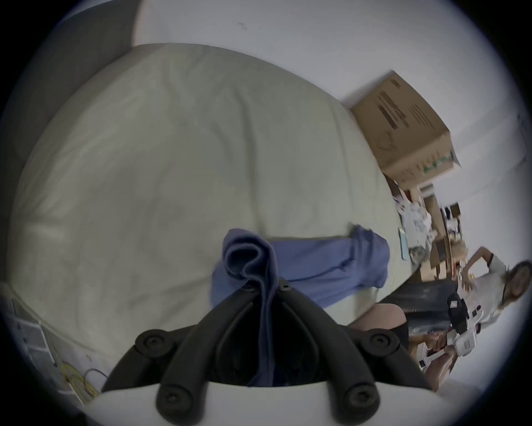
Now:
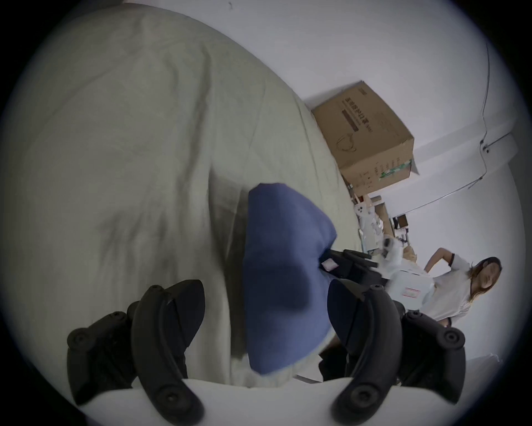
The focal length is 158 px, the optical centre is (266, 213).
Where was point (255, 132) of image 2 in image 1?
[291, 173]
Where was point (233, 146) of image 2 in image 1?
[276, 195]
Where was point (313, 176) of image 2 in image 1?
[344, 192]
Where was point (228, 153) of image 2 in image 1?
[273, 202]
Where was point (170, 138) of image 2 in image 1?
[239, 202]
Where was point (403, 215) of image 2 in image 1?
[455, 204]
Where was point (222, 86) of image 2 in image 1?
[261, 138]
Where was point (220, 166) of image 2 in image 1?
[269, 214]
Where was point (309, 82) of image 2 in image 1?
[341, 82]
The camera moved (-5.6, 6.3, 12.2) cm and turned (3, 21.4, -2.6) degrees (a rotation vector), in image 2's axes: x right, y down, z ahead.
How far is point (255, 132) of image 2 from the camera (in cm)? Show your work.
Match in image 1: (291, 173)
Lens distortion: too large to triangulate
Depth by eye ≈ 24.5 cm
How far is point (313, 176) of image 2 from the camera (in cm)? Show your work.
Match in image 1: (344, 192)
Lens distortion: too large to triangulate
Depth by eye ≈ 38.4 cm
